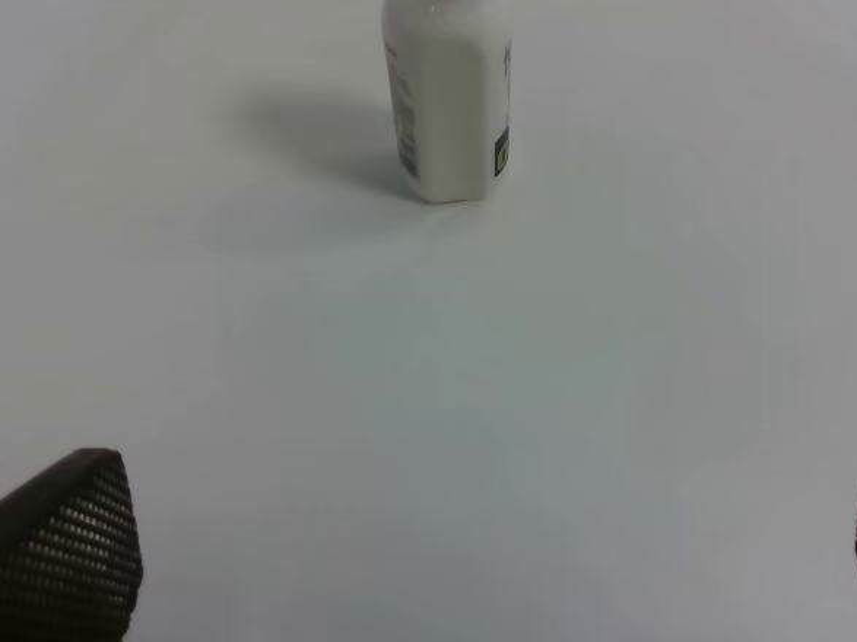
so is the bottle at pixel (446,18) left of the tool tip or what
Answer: Yes.
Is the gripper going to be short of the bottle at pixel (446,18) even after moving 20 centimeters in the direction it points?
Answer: Yes.
